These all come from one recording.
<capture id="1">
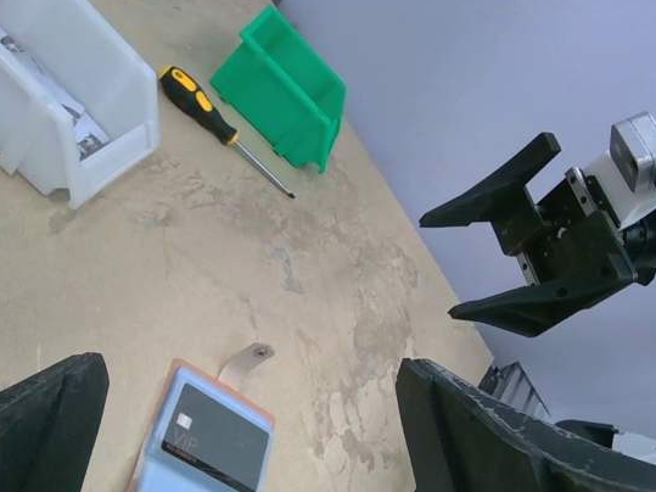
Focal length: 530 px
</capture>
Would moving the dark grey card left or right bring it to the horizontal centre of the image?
Right.
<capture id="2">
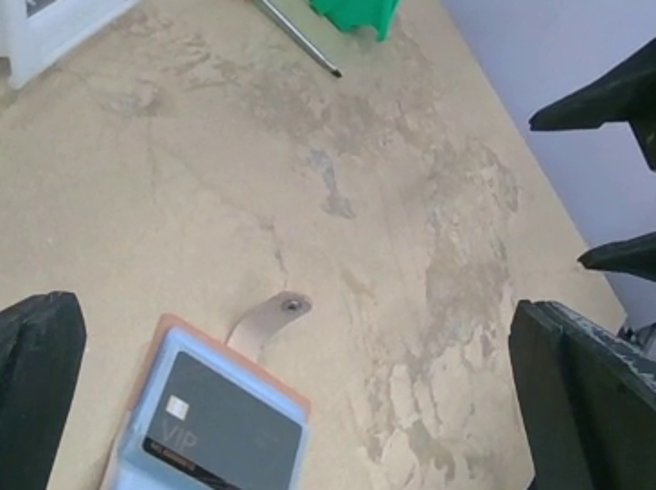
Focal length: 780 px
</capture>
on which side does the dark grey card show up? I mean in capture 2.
Left.
